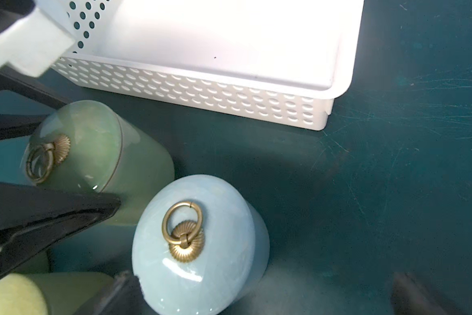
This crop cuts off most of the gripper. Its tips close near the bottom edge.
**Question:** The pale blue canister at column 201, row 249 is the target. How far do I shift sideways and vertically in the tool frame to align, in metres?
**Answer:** In the tool frame, pointing the fingers straight at the pale blue canister at column 201, row 249 calls for a shift of 0.037 m to the left and 0.040 m down.

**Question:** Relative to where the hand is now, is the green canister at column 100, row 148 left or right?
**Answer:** From what I can see, left.

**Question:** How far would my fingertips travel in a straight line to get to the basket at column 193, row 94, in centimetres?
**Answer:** Estimated at 21.2 cm.

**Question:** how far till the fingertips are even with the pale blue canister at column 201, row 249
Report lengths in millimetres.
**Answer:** Approximately 57 mm.

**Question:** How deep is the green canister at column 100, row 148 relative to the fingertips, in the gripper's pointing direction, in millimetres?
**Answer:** Still 105 mm.

